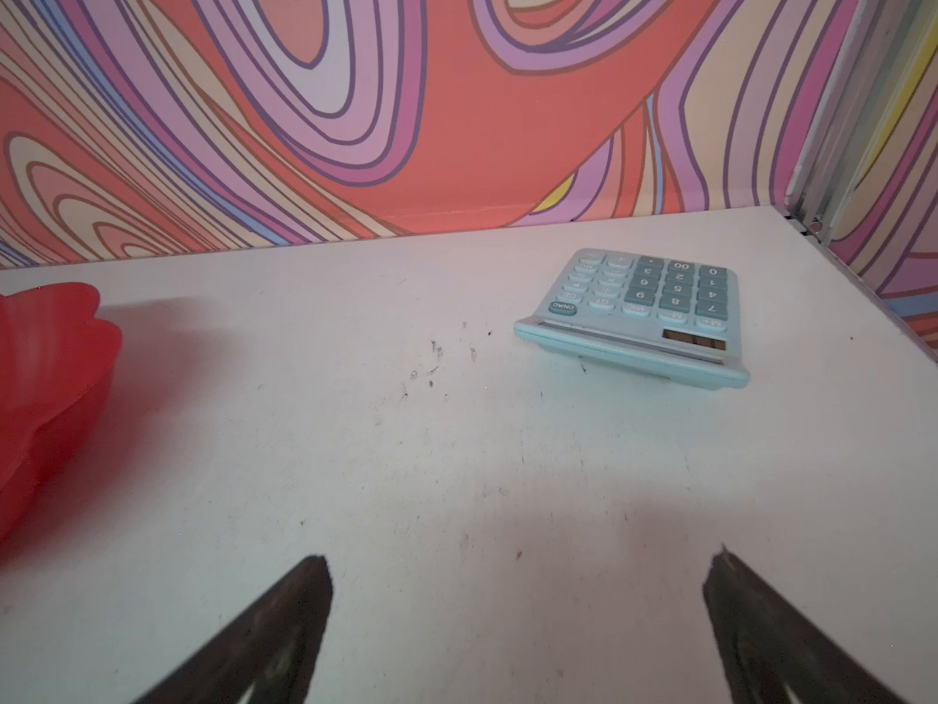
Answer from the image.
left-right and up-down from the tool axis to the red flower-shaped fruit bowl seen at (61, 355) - 28.6 cm to the left, 2.2 cm down.
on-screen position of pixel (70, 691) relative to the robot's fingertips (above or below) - Below.
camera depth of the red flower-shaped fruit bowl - 24.2 cm.
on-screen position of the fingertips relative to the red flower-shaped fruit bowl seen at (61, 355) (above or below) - Below.
